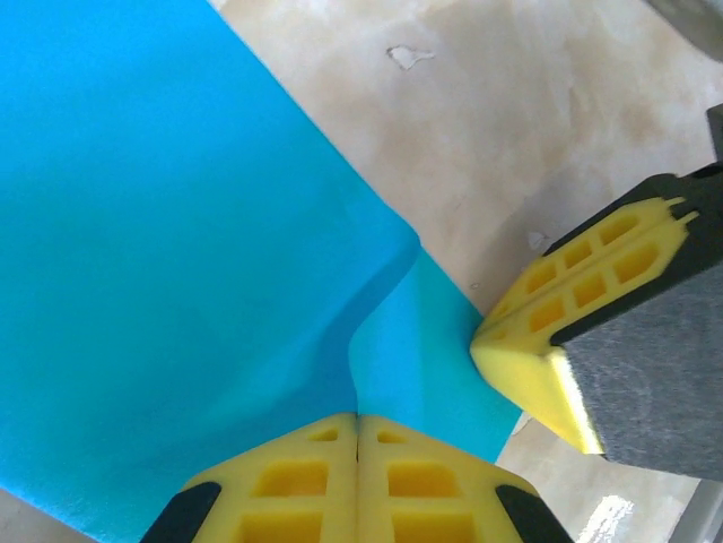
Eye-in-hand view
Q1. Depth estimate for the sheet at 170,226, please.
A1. The distance from the camera to the sheet at 170,226 is 9.6 centimetres.

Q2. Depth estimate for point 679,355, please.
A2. The distance from the camera to point 679,355 is 8.7 centimetres.

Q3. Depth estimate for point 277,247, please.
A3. The distance from the camera to point 277,247 is 10.7 centimetres.

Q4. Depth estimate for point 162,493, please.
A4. The distance from the camera to point 162,493 is 9.2 centimetres.

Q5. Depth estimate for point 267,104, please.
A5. The distance from the camera to point 267,104 is 10.7 centimetres.

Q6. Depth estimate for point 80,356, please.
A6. The distance from the camera to point 80,356 is 8.6 centimetres.

